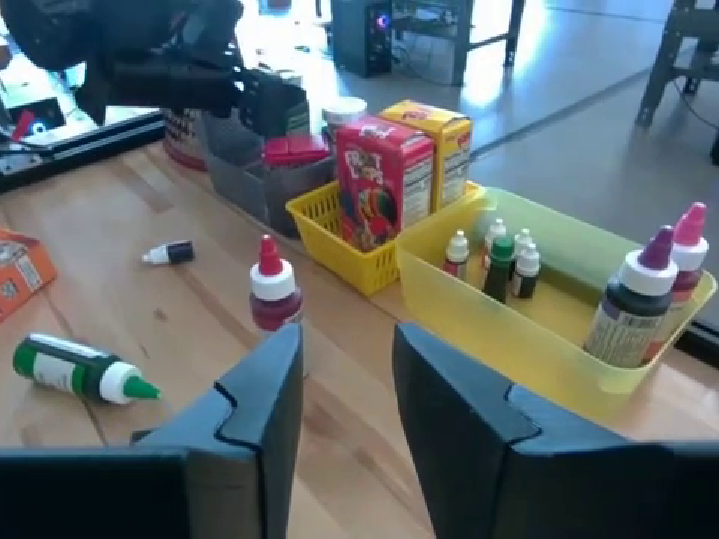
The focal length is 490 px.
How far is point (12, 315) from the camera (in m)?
0.437
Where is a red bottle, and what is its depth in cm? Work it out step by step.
Pixel: (276, 294)
Edges: (252, 289), (292, 275)
Size in the image = sqrt((292 - 252)**2 + (289 - 275)**2) = 42 px
True size ~ 2.6 cm
Depth = focal length * true size / size in the image = 490 * 2.6 / 42 = 30.3 cm
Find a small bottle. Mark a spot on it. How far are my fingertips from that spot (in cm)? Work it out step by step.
Where the fingertips would meet: pixel (357, 349), depth ~ 10.9 cm
Small bottle: pixel (69, 367), depth ~ 33.9 cm
Forward = object depth - fingertip depth = 33.9 - 10.9 = 23.0 cm
Right of the fingertips ~ -17.9 cm
Down from the fingertips ~ 5.2 cm
Distance = sqrt(forward**2 + right**2 + down**2) = sqrt(23.0**2 + (-17.9)**2 + 5.2**2) = 29.6 cm
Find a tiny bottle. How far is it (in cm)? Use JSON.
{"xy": [456, 256], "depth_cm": 40.8}
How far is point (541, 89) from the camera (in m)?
3.090
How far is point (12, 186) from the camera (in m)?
0.643
